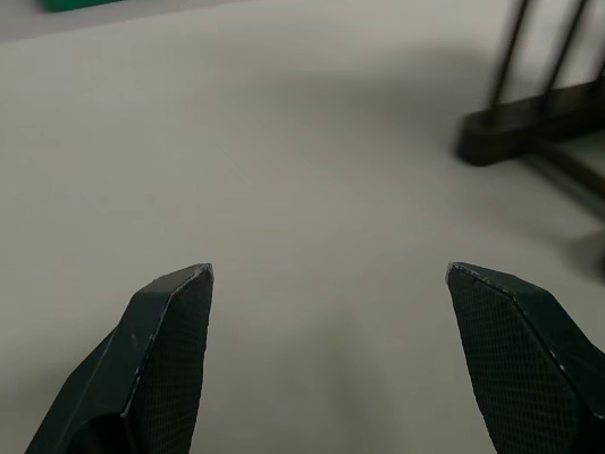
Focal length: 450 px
### Point <358, 353> or point <496, 152>: which one is farther away from the camera? Tell me briefly.
Of point <358, 353> and point <496, 152>, the camera is farther from point <496, 152>.

### Is it the case that point <383, 384> is closer to the camera than point <599, 302>?
yes

### How far does point <574, 336> lie from the point of view of this shot? No need to be exact. Tell me briefly.
The distance between the lens and point <574, 336> is 3 inches.

### What's the camera depth reading for point <504, 108>? No need to be exact. Tell me briefly.
From the viewpoint of this photo, point <504, 108> is 9 inches away.

### Quick one: depth of point <574, 93>? No need to be exact. Tell me briefly.
The z-distance from the camera to point <574, 93> is 10 inches.

